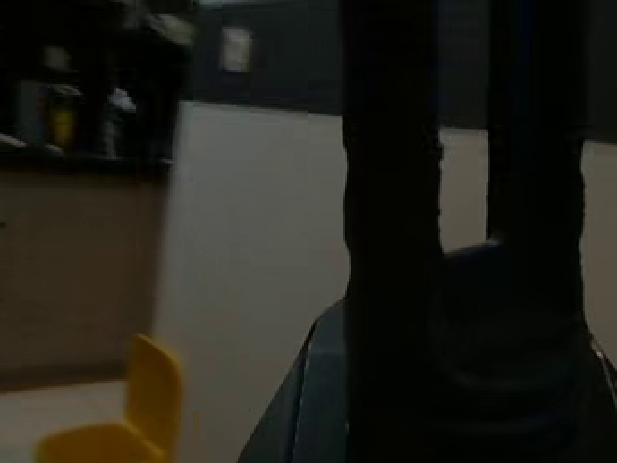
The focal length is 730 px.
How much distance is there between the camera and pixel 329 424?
0.075 metres

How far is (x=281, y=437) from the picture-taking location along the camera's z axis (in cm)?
7.7

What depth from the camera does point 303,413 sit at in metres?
0.077

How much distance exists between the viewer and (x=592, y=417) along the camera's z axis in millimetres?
75

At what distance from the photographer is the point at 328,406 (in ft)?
0.249

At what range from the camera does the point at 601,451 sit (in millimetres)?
73

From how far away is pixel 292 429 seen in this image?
7.7 cm
